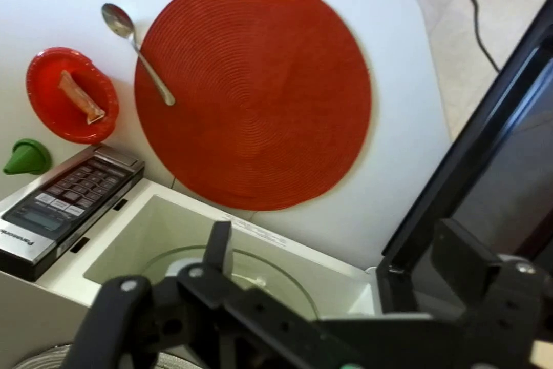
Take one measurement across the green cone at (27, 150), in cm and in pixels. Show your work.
Real size ≈ 6.4 cm
Edge pixels: (27, 173), (28, 138)
Size in pixels = √((28 − 27)² + (173 − 138)²) = 35 px
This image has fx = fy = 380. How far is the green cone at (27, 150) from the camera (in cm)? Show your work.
Distance from the camera = focal length × real size ÷ size in pixels = 380 × 6.4 ÷ 35 = 69.5 cm
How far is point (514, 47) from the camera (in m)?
0.484
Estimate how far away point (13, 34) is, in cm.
60.2
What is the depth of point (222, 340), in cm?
9.7
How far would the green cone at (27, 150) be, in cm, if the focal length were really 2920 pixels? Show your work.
Distance from the camera = focal length × real size ÷ size in pixels = 2920 × 6.4 ÷ 35 = 533.9 cm
